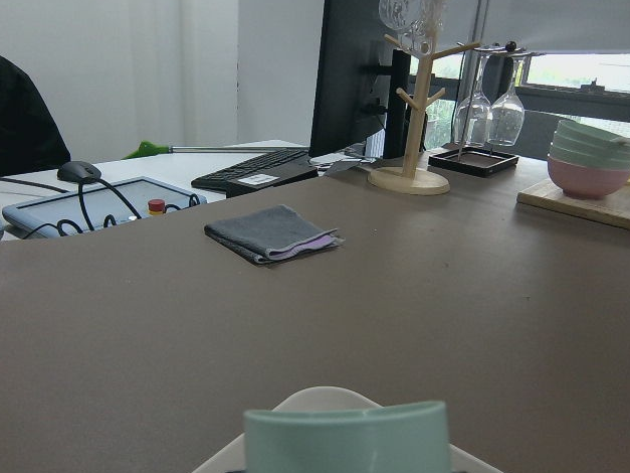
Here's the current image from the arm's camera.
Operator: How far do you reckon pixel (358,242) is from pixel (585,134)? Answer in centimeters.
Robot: About 44.6 centimeters, straight-line.
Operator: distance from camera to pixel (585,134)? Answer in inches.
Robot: The depth is 29.3 inches.
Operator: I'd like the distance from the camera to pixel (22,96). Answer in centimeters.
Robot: 137.3 centimeters or so.
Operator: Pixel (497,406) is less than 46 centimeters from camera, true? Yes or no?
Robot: yes
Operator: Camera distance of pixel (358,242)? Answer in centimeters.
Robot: It's about 57.8 centimeters away.
